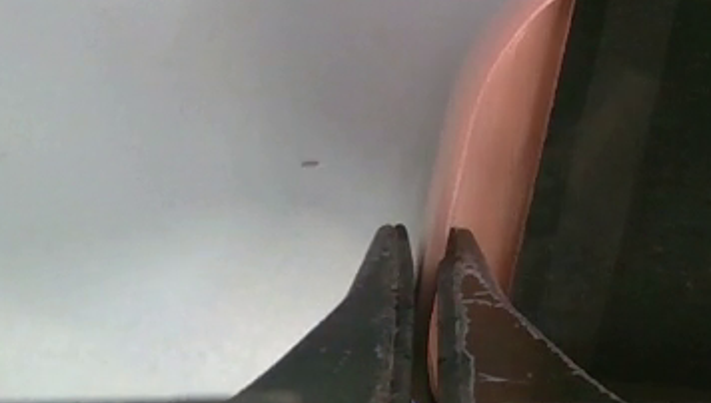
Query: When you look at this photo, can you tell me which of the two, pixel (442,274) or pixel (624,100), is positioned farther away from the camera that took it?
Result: pixel (624,100)
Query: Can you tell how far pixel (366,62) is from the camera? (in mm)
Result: around 158 millimeters
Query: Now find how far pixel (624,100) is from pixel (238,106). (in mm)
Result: around 69 millimeters
